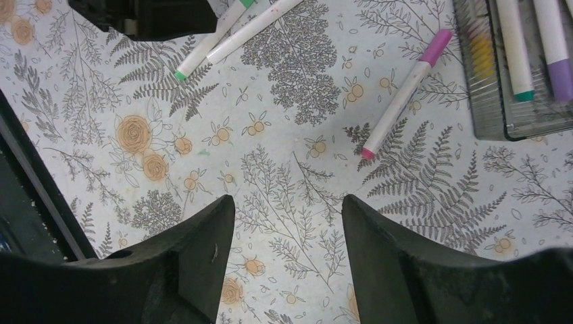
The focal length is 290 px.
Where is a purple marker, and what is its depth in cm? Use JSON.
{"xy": [430, 57], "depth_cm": 23.9}
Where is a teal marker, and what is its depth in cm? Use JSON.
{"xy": [190, 67], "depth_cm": 28.0}
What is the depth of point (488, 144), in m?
0.245
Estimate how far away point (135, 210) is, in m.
0.308
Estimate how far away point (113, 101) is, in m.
0.304
